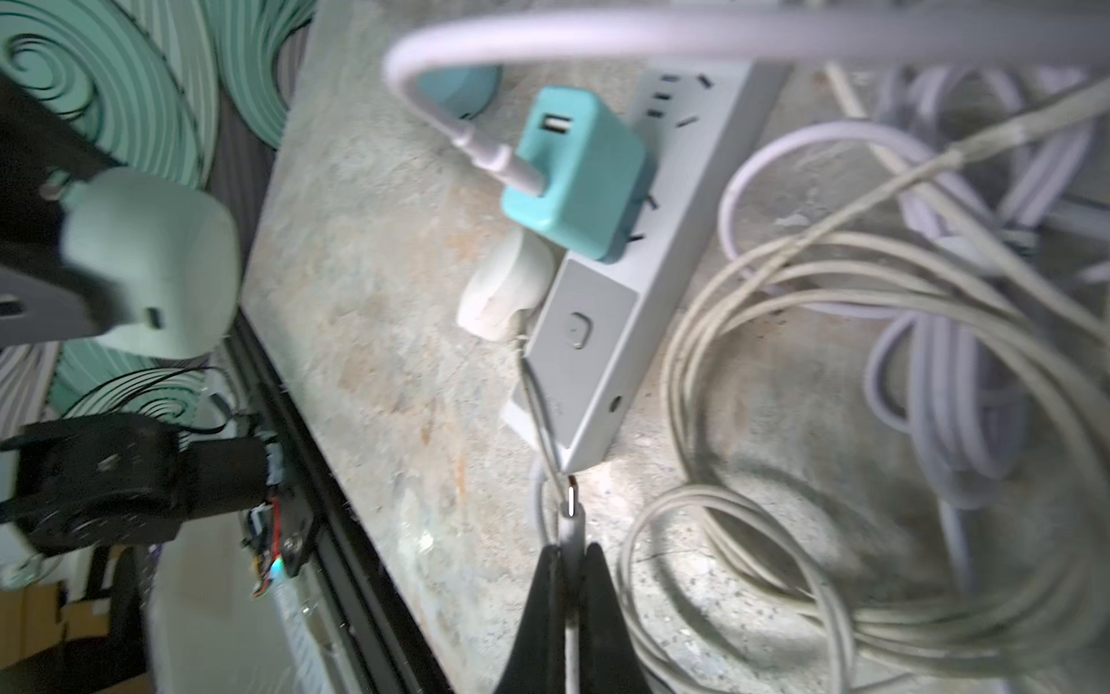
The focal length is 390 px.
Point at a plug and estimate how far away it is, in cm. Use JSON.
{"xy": [580, 146], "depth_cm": 11.4}
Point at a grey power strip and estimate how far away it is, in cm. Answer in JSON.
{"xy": [699, 109], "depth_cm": 13.9}
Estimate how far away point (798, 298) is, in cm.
13.0
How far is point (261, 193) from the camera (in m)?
0.526
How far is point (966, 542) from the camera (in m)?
0.111
